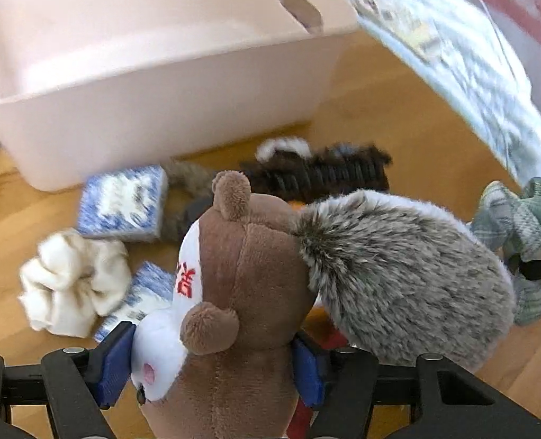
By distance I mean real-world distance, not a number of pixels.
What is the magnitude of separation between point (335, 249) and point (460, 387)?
0.169 ft

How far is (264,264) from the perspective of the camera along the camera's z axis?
0.109 m

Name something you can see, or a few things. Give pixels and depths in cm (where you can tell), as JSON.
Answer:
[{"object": "beige container", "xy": [147, 65]}, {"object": "dark ruffled band", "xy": [317, 166]}, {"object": "cream scrunchie", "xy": [74, 280], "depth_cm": 22.1}]

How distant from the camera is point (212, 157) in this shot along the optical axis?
0.327 m

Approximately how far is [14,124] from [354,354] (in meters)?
0.229

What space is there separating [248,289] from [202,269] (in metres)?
0.014

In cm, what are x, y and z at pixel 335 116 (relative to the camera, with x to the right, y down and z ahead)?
(6.7, -10.4, 38.9)

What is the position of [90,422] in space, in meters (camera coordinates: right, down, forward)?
(-0.034, 0.039, 0.062)

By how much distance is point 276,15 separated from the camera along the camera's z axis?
0.370m

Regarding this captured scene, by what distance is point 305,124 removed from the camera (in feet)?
1.229

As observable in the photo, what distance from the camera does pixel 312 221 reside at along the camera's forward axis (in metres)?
0.115

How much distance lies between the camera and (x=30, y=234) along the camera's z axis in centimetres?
27.2

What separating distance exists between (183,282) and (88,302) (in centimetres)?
15.5

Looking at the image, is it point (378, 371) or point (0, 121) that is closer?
point (378, 371)

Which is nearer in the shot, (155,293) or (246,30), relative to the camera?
(155,293)

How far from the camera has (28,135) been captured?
0.215 m

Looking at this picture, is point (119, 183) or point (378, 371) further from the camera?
point (119, 183)

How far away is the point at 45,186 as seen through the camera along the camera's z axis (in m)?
0.272
